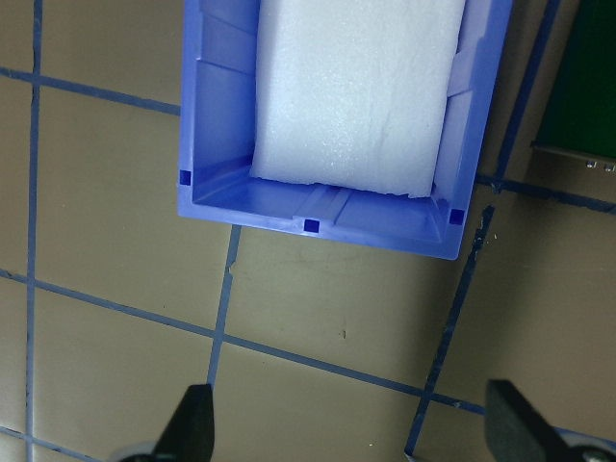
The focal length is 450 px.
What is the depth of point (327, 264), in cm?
46.5
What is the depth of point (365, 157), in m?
0.400
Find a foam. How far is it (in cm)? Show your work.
Position in the image: (353, 72)
Edges: (257, 80), (445, 99)
Apparent size = sqrt((445 - 257)^2 + (99 - 80)^2) = 189 px
True size ≈ 16.4 cm
Distance = focal length * true size / apparent size = 450 * 16.4 / 189 = 39.0 cm
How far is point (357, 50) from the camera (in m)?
0.377
